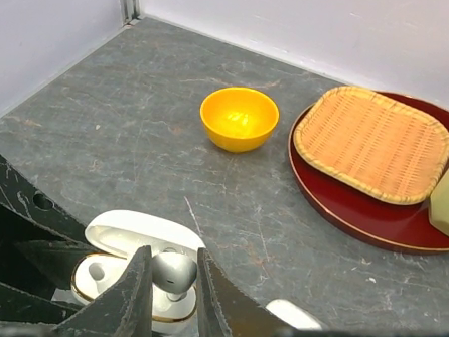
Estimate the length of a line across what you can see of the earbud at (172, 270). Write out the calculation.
Actual span ≈ 1.7 cm
Endpoints: (156, 254), (190, 288)
Apparent span = √((190 − 156)² + (288 − 254)²) = 48 px
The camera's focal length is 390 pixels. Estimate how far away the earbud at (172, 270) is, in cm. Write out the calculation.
Distance from the camera = focal length × actual span ÷ apparent span = 390 × 1.7 ÷ 48 = 13.8 cm
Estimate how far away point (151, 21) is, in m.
0.84
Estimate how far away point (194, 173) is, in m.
0.57
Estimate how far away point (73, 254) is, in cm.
17.7
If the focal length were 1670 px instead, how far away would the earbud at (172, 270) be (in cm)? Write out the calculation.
Distance from the camera = focal length × actual span ÷ apparent span = 1670 × 1.7 ÷ 48 = 59.1 cm
